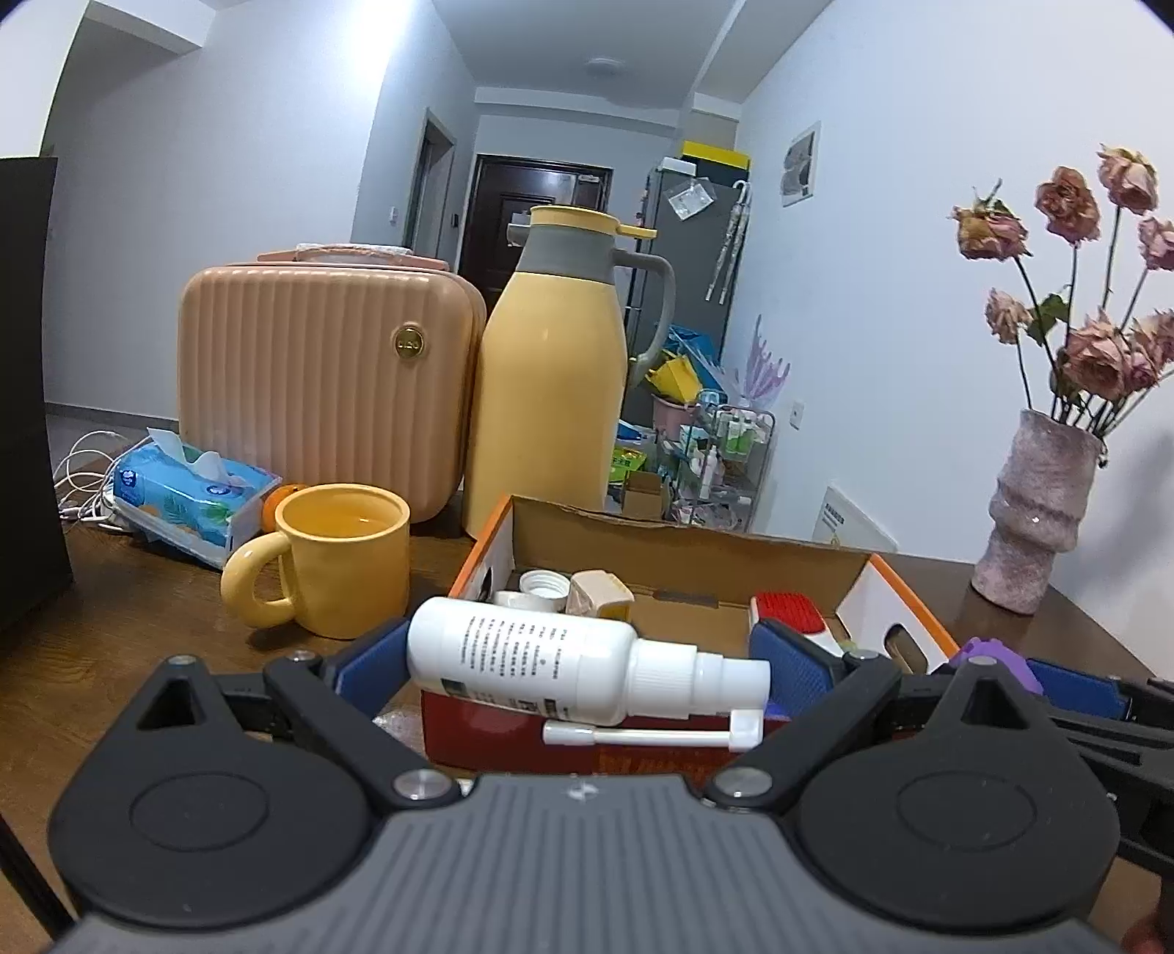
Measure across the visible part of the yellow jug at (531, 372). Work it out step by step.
Real size ≈ 13.1 cm
Opposite edges: (477, 363), (624, 388)
Apparent size = sqrt((624 - 477)^2 + (388 - 363)^2) = 149 px
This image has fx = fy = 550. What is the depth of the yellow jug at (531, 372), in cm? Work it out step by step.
Depth = focal length * real size / apparent size = 550 * 13.1 / 149 = 48.4 cm
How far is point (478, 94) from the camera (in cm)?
359.9
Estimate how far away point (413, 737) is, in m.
0.268
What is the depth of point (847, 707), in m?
0.077
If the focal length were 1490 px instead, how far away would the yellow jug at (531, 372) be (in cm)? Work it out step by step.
Depth = focal length * real size / apparent size = 1490 * 13.1 / 149 = 131.0 cm
